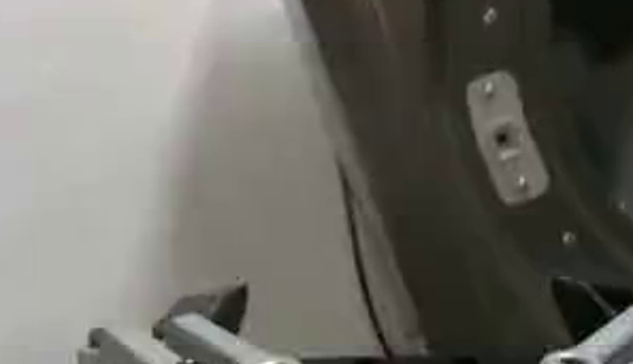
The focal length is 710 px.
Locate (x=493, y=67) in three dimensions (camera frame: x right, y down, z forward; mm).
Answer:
(106, -68, 408)

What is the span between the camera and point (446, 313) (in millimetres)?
443

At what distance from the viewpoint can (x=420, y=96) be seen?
40.5 cm

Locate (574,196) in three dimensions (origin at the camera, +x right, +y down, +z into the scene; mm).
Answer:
(157, 9, 417)

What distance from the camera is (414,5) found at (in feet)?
1.296

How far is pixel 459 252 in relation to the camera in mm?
424

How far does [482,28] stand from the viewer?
405 millimetres

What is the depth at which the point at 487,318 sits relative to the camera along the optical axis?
42.8 cm

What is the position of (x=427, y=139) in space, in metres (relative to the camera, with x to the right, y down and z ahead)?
(0.066, -0.025, 0.411)

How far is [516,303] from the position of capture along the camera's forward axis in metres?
0.419

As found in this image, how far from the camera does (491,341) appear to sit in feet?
1.407

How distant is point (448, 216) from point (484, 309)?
0.204ft

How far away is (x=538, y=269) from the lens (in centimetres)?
41.6

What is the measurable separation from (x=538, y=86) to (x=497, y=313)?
14.0 cm
